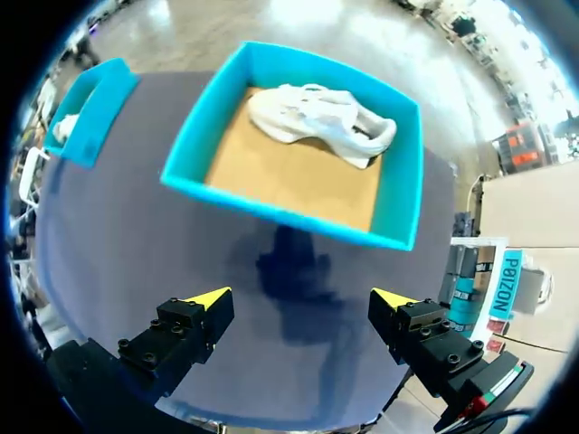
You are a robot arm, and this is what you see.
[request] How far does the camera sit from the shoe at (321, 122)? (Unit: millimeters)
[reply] 283
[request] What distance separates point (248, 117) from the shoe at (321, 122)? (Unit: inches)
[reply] 7
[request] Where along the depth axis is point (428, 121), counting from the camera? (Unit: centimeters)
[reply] 151
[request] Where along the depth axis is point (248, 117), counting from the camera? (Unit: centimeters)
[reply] 35
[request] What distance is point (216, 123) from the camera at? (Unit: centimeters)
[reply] 29
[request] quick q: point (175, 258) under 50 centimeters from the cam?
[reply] yes
